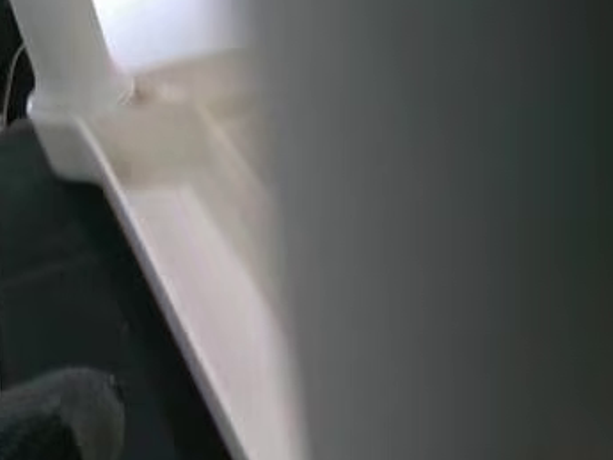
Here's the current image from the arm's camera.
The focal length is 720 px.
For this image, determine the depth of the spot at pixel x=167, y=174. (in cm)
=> 35.7 centimeters
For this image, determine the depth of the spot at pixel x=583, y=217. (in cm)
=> 5.6 centimeters
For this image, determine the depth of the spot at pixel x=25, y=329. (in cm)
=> 29.7 centimeters
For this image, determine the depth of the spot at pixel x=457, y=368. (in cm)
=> 7.0 centimeters
